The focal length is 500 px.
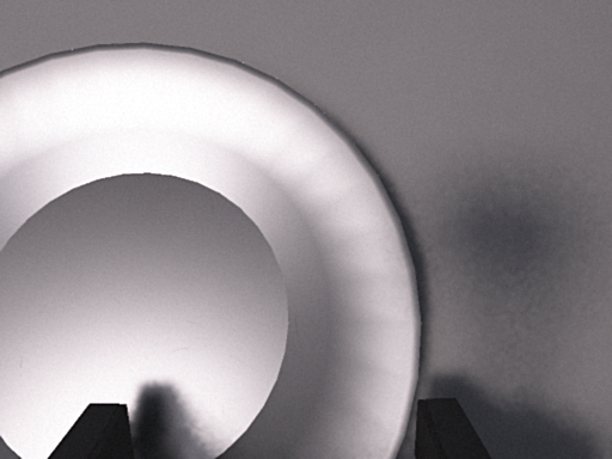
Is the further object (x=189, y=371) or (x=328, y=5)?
(x=328, y=5)

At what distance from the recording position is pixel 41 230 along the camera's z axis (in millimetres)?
179

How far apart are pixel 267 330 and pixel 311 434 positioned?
36 mm

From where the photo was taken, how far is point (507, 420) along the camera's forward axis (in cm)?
16.9

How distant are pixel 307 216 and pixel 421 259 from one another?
0.045 metres

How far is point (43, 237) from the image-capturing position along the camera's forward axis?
0.179 meters

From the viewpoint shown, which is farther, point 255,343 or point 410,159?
point 410,159

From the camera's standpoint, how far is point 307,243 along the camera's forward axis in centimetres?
17.4

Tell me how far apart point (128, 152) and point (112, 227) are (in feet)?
0.093

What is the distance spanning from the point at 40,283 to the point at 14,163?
0.044 m

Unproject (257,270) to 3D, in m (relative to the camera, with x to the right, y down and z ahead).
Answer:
(-0.017, 0.014, 0.177)

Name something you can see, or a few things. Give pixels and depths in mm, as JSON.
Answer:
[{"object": "plate", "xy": [196, 263], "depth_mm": 177}]

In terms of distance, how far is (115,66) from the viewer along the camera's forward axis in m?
0.177

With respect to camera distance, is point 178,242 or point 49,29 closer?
point 178,242

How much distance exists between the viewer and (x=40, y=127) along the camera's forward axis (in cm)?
17.9

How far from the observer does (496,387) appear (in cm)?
17.1

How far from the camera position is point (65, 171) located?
0.183 m

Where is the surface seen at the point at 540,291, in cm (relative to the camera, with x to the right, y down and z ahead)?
(8.4, 2.2, 18.0)
